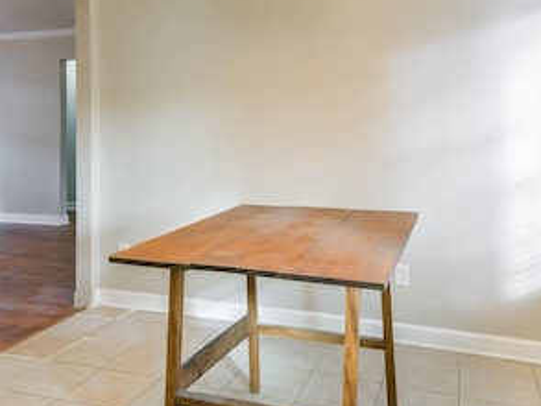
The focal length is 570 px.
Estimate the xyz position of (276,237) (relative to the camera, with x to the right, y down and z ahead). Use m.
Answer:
(0.02, 0.12, 2.21)

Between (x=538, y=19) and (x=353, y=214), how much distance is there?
1.46 metres

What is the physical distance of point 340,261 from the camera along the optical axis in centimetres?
185

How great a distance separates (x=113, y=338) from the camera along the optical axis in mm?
3477

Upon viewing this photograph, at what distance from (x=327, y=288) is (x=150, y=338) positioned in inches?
43.4

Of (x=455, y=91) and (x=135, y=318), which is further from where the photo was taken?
(x=135, y=318)

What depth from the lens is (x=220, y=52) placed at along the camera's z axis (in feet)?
11.7

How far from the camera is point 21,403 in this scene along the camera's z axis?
2690 millimetres

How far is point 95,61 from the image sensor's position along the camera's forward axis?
382 centimetres

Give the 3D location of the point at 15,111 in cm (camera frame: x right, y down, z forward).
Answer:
(-338, -121, 721)

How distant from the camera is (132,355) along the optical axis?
324 centimetres

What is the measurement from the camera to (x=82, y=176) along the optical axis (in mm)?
3929

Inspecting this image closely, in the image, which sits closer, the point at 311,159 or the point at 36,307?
the point at 311,159

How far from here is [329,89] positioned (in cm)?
338

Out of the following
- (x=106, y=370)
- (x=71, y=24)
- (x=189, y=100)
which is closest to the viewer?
(x=106, y=370)

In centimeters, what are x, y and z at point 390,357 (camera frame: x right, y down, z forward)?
(51, 65, 261)

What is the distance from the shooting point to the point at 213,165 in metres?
3.68

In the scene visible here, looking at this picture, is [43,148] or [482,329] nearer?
[482,329]

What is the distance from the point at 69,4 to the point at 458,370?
182 inches

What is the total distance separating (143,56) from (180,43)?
29 cm

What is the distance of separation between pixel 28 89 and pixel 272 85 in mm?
4906

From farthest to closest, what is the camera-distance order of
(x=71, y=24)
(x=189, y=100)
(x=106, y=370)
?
(x=71, y=24) > (x=189, y=100) > (x=106, y=370)

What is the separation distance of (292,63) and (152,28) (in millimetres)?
1029
